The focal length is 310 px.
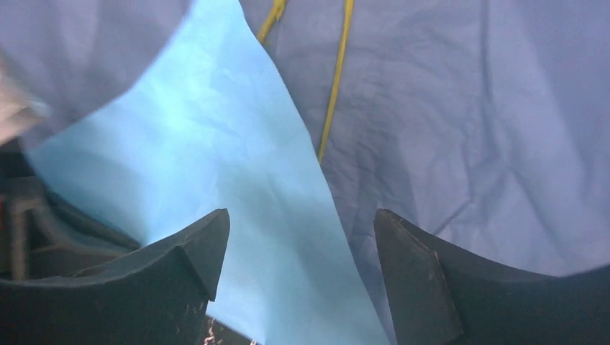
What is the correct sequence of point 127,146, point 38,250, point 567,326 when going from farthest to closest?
point 127,146 > point 38,250 > point 567,326

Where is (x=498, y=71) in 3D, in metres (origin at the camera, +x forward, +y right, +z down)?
(0.194, 0.121, -0.065)

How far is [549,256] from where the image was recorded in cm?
21.0

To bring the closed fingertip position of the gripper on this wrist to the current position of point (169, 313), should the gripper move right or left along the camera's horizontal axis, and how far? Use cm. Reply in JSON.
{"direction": "left", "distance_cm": 2.9}

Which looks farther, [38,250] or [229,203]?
[229,203]

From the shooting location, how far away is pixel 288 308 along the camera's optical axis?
235 mm

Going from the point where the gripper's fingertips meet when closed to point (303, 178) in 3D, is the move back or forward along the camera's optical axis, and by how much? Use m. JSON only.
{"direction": "forward", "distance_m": 0.073}

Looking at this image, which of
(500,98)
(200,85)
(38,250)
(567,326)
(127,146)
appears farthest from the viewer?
(127,146)

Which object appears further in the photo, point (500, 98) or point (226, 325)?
point (226, 325)

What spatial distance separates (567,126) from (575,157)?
0.021m

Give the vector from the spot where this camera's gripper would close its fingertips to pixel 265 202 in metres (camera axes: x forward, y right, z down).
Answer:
(0.079, -0.022, 0.002)

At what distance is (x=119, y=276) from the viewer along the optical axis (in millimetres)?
69

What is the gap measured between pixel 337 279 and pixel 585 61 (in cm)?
21.3

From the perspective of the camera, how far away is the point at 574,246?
0.207 m

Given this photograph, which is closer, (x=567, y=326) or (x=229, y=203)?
(x=567, y=326)

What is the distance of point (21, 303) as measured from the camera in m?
0.045

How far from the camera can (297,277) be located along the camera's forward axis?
234mm

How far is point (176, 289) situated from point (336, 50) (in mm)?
175

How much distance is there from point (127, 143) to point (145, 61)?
0.210ft

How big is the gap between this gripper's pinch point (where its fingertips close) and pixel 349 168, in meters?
0.083

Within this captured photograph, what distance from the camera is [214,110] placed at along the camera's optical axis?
0.222 meters

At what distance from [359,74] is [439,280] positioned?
0.159 meters

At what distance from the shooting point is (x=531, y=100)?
19.5 cm

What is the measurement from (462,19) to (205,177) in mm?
203

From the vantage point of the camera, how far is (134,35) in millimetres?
226

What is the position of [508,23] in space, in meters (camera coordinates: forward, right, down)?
(0.187, 0.123, -0.093)

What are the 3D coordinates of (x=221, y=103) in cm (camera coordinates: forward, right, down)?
(22.0, -5.9, -5.1)
